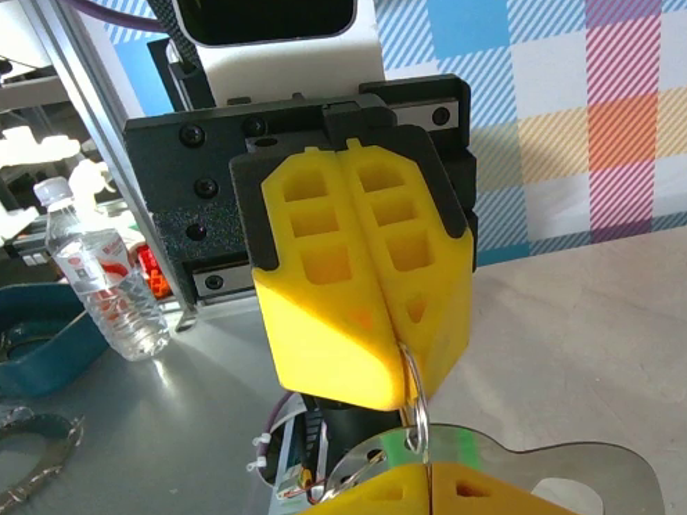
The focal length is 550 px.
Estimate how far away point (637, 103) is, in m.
0.669
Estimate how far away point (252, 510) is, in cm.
45.6
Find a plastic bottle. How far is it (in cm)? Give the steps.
Position in the image: (87, 248)
Edge pixels: (42, 182), (156, 352)
Size in pixels = √((156 - 42)² + (352 - 182)²) = 205 px
Real size ≈ 23.0 cm
Distance = focal length × real size / size in pixels = 550 × 23.0 / 205 = 61.7 cm
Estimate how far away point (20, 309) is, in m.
0.787
